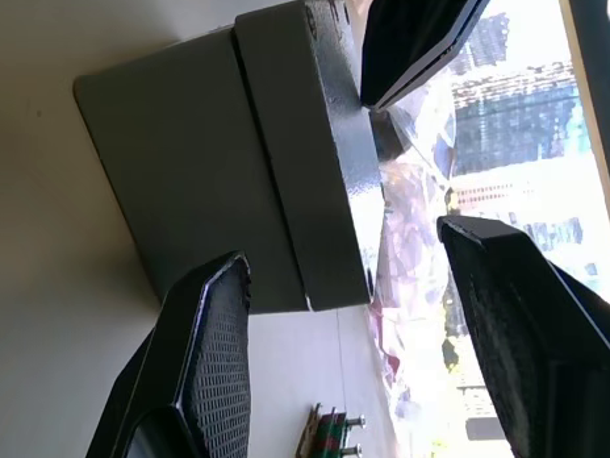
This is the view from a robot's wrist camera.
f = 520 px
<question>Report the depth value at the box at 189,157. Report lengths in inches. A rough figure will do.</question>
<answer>approx. 4 in</answer>
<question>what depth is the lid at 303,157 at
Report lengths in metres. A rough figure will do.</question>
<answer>approx. 0.11 m</answer>
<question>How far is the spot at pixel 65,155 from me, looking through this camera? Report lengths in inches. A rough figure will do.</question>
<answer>approx. 4 in</answer>
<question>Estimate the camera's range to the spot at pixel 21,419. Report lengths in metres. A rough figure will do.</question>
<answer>approx. 0.09 m</answer>
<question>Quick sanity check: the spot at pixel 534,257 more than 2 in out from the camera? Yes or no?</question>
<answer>yes</answer>
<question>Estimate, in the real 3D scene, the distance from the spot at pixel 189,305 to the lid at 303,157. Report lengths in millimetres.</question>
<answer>approx. 44 mm</answer>
